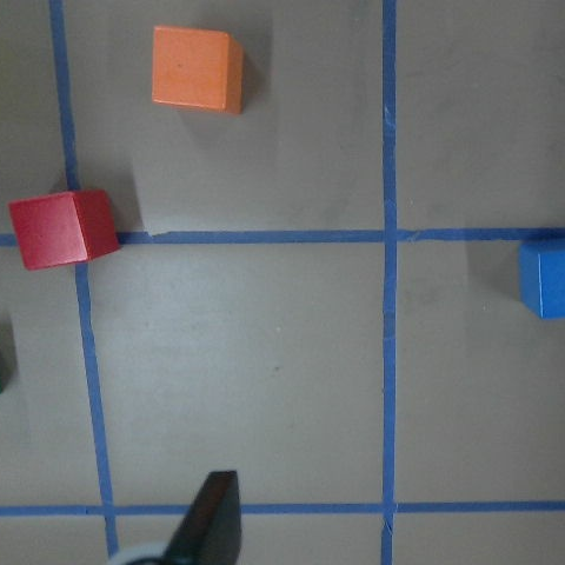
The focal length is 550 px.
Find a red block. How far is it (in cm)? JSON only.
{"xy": [61, 228], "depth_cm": 37.8}
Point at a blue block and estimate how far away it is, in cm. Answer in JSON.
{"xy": [564, 271], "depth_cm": 38.7}
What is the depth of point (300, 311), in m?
0.443
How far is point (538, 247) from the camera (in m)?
0.405
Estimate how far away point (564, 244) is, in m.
0.409
